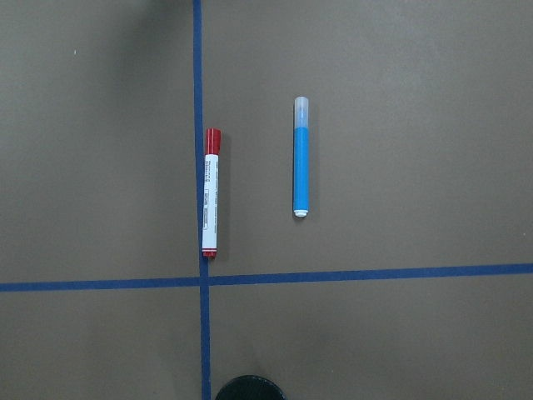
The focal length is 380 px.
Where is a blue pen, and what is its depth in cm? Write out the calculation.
Position in the image: (301, 202)
Endpoints: (301, 97), (301, 217)
Apparent size = 217 - 97 = 120 px
Physical size: about 13.4 cm
Depth = focal length * physical size / apparent size = 380 * 13.4 / 120 = 42.4 cm
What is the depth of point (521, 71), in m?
0.41
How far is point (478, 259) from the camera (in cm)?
38.9
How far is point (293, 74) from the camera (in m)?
0.44
